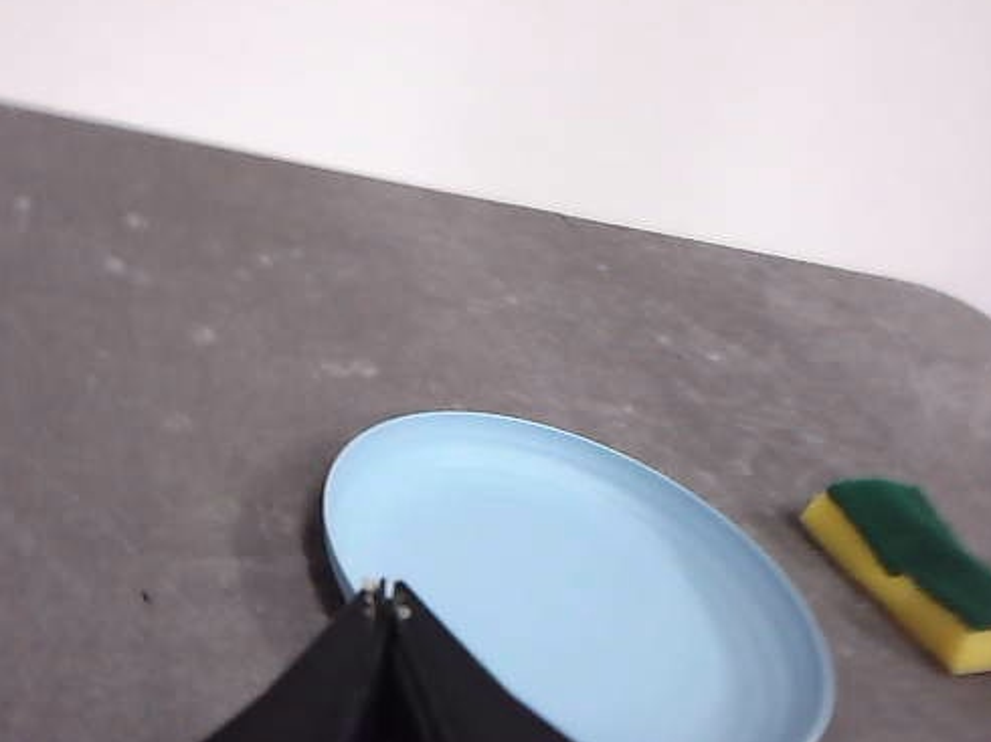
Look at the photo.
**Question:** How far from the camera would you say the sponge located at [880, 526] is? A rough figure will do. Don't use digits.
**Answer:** four hundred forty-eight millimetres

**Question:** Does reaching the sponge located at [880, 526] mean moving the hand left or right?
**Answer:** right

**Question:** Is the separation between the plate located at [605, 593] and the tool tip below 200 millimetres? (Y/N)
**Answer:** N

